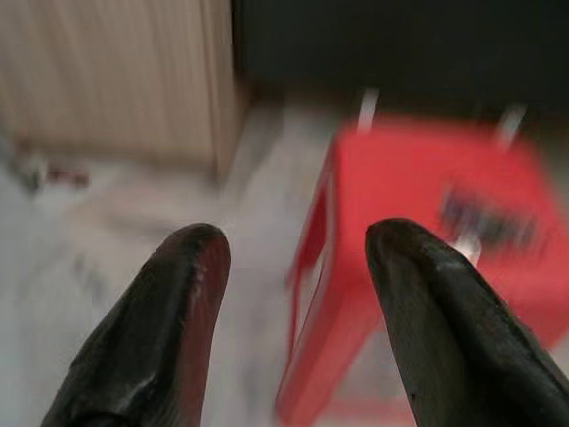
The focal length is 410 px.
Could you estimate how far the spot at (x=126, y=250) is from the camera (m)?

0.937 m

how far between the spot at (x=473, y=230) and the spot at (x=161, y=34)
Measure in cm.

70.4 cm

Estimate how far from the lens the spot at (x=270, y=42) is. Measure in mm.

968 mm

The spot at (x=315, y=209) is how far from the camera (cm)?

67.1 cm

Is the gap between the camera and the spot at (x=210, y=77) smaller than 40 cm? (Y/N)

N

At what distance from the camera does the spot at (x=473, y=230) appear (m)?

0.437 m

